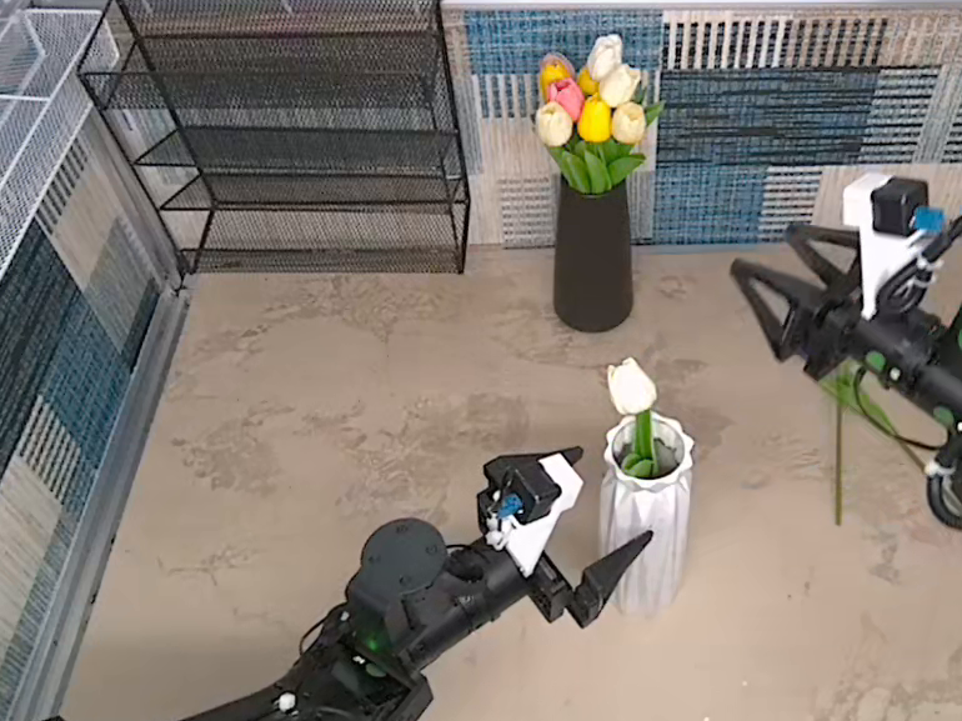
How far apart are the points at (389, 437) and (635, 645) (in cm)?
35.6
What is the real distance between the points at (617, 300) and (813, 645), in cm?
46.1
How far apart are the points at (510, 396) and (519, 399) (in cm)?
1.0
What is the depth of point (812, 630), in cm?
92.5
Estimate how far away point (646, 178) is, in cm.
120.0
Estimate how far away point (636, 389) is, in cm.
72.6
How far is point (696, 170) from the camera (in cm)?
119.7
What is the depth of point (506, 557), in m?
0.706
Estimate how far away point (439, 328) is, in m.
1.170
